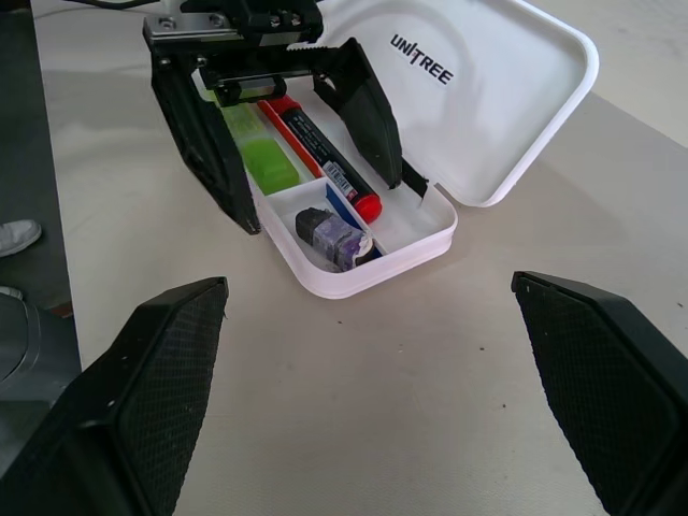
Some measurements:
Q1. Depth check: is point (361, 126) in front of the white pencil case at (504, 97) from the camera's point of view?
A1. no

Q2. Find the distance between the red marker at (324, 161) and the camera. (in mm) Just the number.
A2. 226

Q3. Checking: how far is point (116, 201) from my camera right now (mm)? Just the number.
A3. 229

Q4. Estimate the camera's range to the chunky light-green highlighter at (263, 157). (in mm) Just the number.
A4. 224

